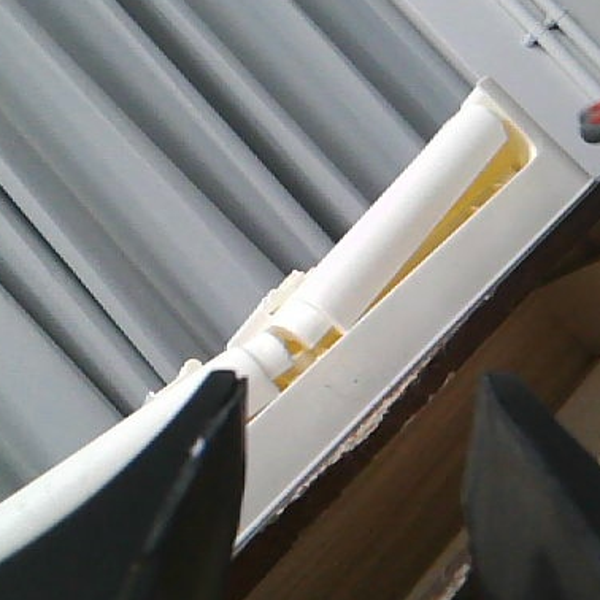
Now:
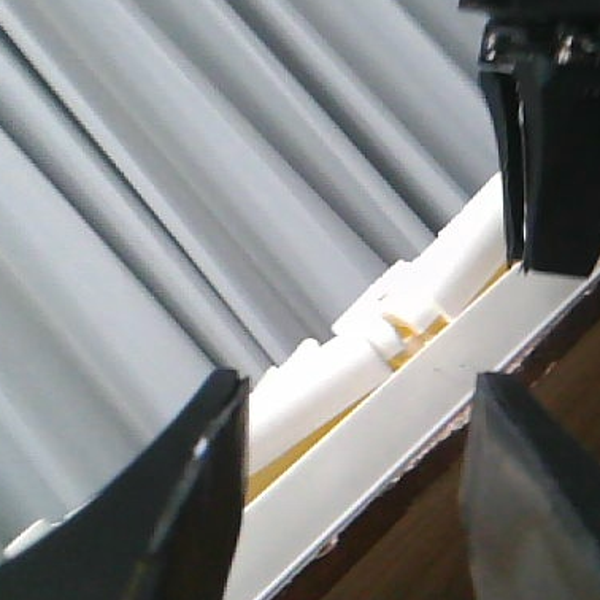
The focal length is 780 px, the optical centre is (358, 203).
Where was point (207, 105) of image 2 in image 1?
[97, 116]
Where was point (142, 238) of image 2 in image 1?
[25, 259]
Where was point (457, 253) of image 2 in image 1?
[355, 261]
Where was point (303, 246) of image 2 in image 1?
[204, 264]
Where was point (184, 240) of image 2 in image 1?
[73, 260]
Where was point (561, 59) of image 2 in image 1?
moved
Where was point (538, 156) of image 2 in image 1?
moved
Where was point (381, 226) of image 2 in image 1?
[286, 240]
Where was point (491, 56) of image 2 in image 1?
moved
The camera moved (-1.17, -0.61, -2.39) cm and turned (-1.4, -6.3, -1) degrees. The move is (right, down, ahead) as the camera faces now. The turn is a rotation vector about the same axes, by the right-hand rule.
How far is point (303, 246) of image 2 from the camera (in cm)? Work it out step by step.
Same point in image 1: (204, 264)
Lens distortion: small
Without the rotation = (204, 264) rotated by (1.4, 6.3, 1) degrees = (291, 242)
Disparity in x = 291 - 303 = -12 px
Pixels from centre = 291 - 358 = -67 px
Depth = (focal length * move right - pixels from centre * move ahead) / disparity = (780 * (-1.17) - (-67) * (-2.39)) / (-12) = (-912.6 - 160.13) / (-12) = -1072.73 / (-12) = 89.4 cm
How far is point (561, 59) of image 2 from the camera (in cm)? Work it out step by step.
Same point in image 1: it moved, so can't triangulate
Depth ~ 23.7 cm
